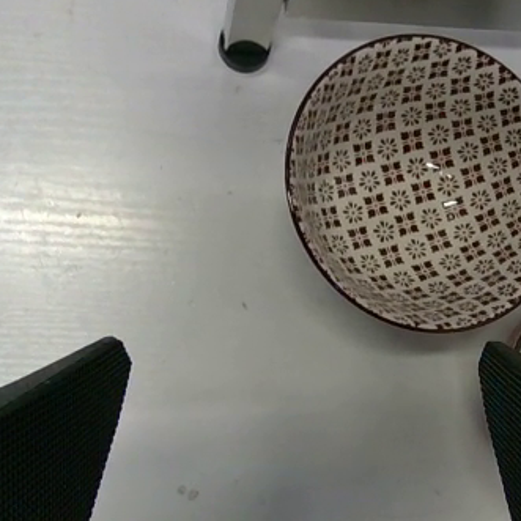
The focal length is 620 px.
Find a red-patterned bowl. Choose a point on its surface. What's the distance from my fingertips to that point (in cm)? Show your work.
Where the fingertips would meet: at (300, 353), depth ~ 14.9 cm
Red-patterned bowl: at (427, 181), depth ~ 28.1 cm
Ahead = object depth - fingertip depth = 28.1 - 14.9 = 13.2 cm
Right of the fingertips ~ 5.3 cm
Down from the fingertips ~ -6.2 cm
Total distance = sqrt(ahead**2 + right**2 + down**2) = sqrt(13.2**2 + 5.3**2 + (-6.2)**2) = 15.5 cm
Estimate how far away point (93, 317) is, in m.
0.259
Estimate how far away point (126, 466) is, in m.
0.257
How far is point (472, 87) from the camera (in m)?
0.250
